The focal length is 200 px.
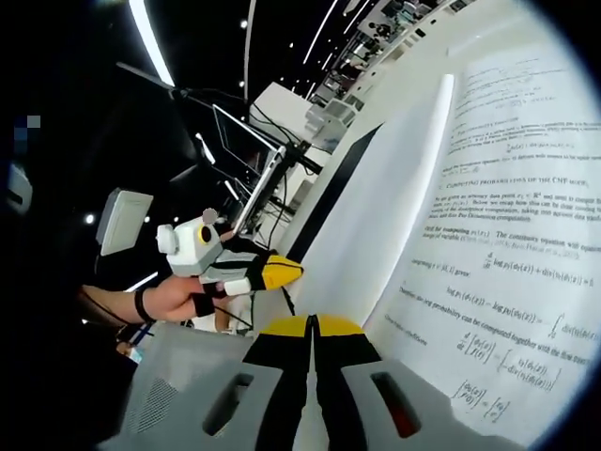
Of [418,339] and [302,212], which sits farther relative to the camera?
[302,212]

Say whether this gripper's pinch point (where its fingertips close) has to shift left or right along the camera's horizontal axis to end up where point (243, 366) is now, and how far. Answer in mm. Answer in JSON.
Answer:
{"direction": "left", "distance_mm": 27}

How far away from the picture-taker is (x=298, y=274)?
0.789 feet

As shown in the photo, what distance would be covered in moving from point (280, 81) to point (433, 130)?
18.270 feet

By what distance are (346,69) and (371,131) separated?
492.3 cm

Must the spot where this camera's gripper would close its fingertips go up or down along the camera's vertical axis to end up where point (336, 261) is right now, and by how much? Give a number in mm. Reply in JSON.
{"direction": "up", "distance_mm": 33}

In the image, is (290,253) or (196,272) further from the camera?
(290,253)

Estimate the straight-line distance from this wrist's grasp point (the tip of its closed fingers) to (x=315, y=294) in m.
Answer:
0.051

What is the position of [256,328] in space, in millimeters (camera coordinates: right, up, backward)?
(-86, -164, -293)

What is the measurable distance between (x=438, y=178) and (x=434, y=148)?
33 millimetres

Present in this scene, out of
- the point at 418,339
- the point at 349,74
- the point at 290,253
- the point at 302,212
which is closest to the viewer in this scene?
the point at 418,339

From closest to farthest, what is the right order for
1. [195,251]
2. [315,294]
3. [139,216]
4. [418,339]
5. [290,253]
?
[418,339], [315,294], [195,251], [290,253], [139,216]

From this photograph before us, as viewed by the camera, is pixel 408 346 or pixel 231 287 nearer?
pixel 408 346

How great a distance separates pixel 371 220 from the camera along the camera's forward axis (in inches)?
6.26

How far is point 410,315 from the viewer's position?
0.239 feet

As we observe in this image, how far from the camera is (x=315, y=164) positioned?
0.685m

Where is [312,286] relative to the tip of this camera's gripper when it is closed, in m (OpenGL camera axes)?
(-0.001, 0.005, -0.068)

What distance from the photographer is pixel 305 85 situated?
4.184 m

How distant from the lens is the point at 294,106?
3949mm

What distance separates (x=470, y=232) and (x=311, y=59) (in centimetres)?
602.6

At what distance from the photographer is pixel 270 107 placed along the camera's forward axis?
388.8 cm

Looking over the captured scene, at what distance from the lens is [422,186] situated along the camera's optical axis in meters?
0.113

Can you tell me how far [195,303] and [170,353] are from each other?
105mm

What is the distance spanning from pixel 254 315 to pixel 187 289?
6.33 inches

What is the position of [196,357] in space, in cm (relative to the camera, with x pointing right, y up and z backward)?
(-17.1, -19.6, -22.1)

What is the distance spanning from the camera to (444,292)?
6.3cm

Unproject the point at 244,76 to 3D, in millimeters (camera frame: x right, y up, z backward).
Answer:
(-1263, 3007, -2895)
